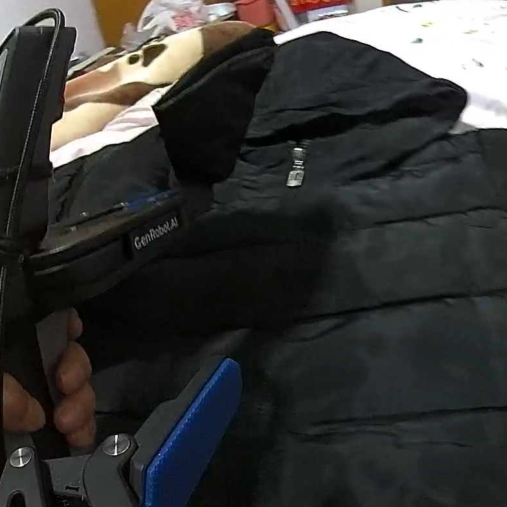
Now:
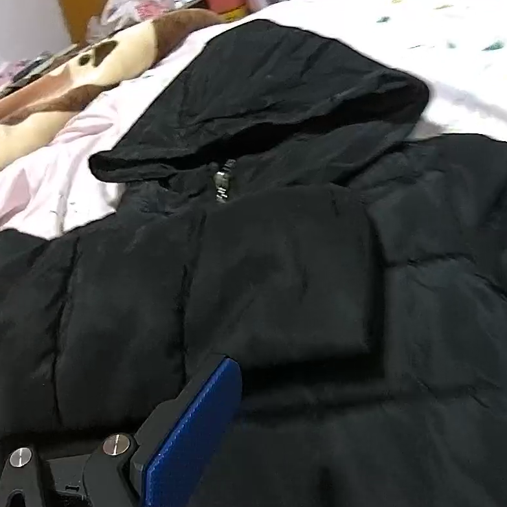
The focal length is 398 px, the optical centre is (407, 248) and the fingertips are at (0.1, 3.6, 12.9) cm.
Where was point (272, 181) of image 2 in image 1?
[342, 157]
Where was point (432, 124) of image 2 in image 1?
[467, 124]
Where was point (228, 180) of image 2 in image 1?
[304, 155]
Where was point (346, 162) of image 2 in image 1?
[403, 145]
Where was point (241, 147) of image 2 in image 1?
[315, 131]
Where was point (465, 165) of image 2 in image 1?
[497, 149]
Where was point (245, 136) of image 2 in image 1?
[317, 122]
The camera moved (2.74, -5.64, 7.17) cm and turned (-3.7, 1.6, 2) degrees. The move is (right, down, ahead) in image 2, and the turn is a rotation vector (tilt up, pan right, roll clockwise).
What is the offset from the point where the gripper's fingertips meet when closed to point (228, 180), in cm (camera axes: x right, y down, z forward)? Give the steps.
Same point in image 1: (304, 155)
Lens distortion: too large to triangulate
Depth ≈ 28.4 cm
Right of the camera ≈ -13.9 cm
Down from the camera ≈ -5.3 cm
Offset = (right, down, depth) - fingertips = (-13.9, -5.3, 28.4) - (0.1, 3.6, 12.9) = (-14.0, -8.9, 15.5) cm
If I closed now, would that point be between the fingertips? no
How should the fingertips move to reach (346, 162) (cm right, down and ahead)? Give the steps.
Same point in image 1: (403, 145)
Lens distortion: small
Corrected for the turn = (403, 145) rotated by (3.7, -1.6, -2) degrees = (388, 117)
Disparity in y = 117 - 162 = -45 px
Pixels from centre = 117 - 248 = -131 px
Depth = (focal length * move down - pixels from centre * move ahead) / disparity = (398 * (-5.64) - (-131) * 7.17) / (-45) = (-2244.72 - (-939.27)) / (-45) = -1305.45 / (-45) = 29.0 cm
Right of the camera ≈ -4.6 cm
Down from the camera ≈ -6.4 cm
Offset = (right, down, depth) - fingertips = (-4.6, -6.4, 29.0) - (0.1, 3.6, 12.9) = (-4.7, -10.0, 16.1) cm
If I closed now, would that point be between the fingertips? no
